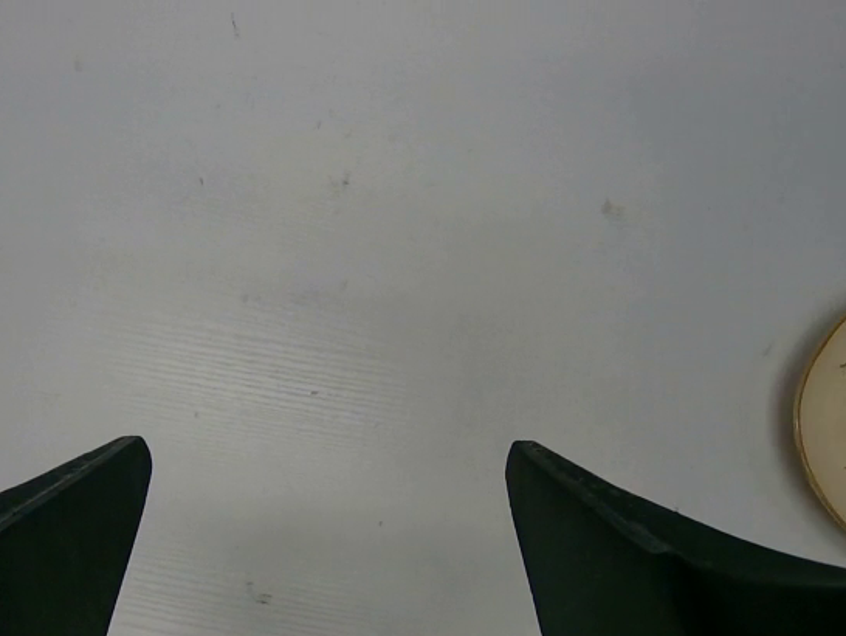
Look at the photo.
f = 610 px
Q: What distance is the round cream plate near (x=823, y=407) from the robot's fingertips?
A: 43.9 centimetres
